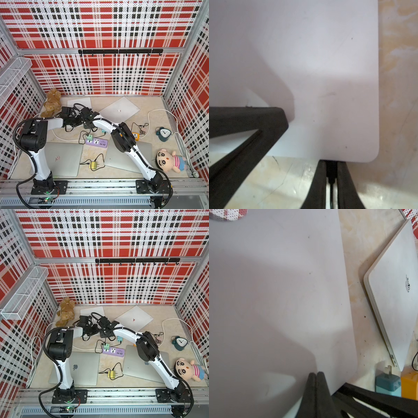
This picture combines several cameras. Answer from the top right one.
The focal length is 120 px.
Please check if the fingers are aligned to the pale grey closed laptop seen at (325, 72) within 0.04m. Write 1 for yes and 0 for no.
0
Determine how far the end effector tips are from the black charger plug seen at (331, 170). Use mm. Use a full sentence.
The black charger plug seen at (331, 170) sits 7mm from the gripper's fingertips.
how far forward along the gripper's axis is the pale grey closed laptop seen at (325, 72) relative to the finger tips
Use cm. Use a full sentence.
Projected onto the approach axis, the distance from the fingertips to the pale grey closed laptop seen at (325, 72) comes to 2cm.
